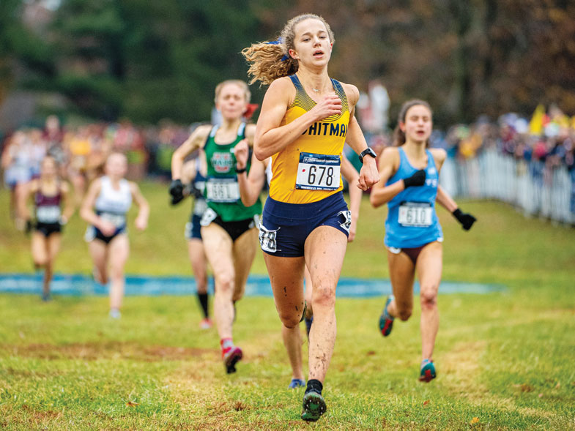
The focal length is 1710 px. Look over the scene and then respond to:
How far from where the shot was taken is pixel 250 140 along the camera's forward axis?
1592 centimetres

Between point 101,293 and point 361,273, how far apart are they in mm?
5884

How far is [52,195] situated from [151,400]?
13.6 m

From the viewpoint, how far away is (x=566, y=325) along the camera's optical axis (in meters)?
19.3

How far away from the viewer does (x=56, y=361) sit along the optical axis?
1532cm

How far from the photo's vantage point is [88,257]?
117 ft

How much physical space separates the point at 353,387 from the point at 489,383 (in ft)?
3.69

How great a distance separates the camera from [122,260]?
21.6 meters

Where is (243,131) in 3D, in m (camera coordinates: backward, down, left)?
(-15.97, -0.79, 0.41)

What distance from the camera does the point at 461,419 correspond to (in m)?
11.0

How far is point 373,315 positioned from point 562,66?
35.2m

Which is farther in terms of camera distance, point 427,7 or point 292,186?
point 427,7

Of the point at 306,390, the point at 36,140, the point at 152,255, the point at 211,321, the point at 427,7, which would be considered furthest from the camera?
the point at 427,7

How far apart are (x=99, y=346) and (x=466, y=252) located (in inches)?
731

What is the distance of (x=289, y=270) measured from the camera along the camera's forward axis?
36.8 feet

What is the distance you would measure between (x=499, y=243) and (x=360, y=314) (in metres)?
15.2

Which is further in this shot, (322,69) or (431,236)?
(431,236)

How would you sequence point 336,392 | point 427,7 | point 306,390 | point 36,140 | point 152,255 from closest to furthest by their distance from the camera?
point 306,390
point 336,392
point 152,255
point 36,140
point 427,7

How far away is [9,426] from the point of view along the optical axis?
1054 centimetres

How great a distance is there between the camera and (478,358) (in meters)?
16.0

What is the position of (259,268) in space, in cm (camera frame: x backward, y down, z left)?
(-3278, 103, 53)

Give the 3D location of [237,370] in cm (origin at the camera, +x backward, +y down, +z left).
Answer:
(-1507, 137, 44)

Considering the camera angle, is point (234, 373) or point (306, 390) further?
point (234, 373)
